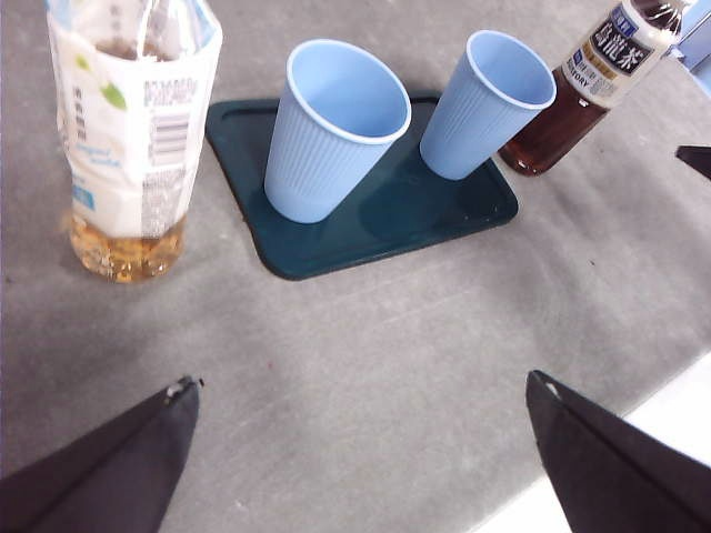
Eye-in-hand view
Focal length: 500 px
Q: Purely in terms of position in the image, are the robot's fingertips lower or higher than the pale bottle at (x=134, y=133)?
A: Lower.
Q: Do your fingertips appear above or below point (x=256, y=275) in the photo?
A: Below.
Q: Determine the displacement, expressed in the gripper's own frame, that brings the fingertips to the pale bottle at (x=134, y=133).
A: Left 9.4 centimeters, up 5.0 centimeters, forward 10.8 centimeters.
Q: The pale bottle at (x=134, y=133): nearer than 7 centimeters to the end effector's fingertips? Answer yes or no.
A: No.
